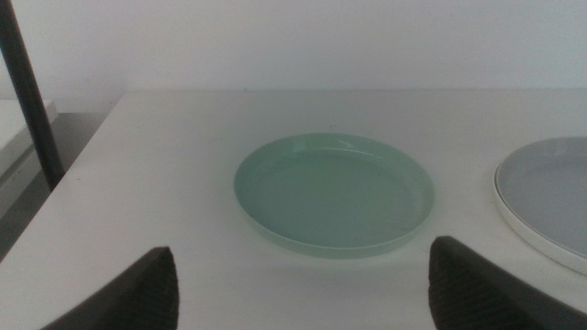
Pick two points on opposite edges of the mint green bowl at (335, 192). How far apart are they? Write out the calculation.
Real size ≈ 18.4 cm
Opposite edges: (235, 189), (432, 202)
Size in pixels = √((432 − 235)² + (202 − 189)²) = 197 px
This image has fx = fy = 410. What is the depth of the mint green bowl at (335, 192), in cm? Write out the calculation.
Depth = focal length × real size / size in pixels = 410 × 18.4 / 197 = 38.3 cm
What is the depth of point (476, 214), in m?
0.38
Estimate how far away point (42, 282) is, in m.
0.31
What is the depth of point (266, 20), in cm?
58.2
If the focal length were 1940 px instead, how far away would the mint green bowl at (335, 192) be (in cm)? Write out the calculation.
Depth = focal length × real size / size in pixels = 1940 × 18.4 / 197 = 181.2 cm
